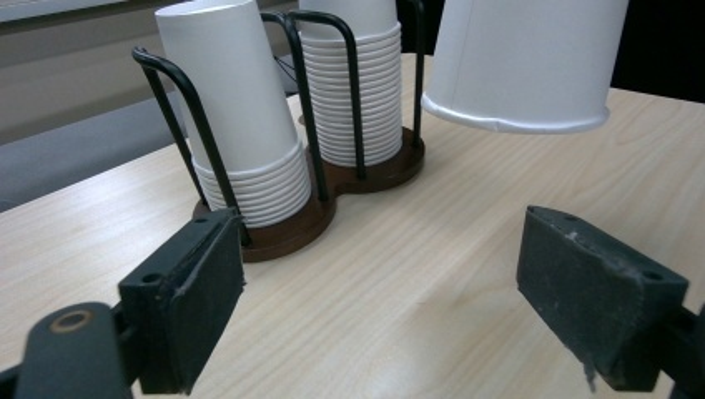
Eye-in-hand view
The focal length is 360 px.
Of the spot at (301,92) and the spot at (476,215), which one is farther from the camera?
the spot at (476,215)

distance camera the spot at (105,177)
approximately 33.9 centimeters

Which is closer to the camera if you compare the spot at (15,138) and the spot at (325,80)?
the spot at (325,80)

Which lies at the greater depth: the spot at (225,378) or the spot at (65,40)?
the spot at (65,40)

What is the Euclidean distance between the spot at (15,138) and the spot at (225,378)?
approximately 155.8 centimeters

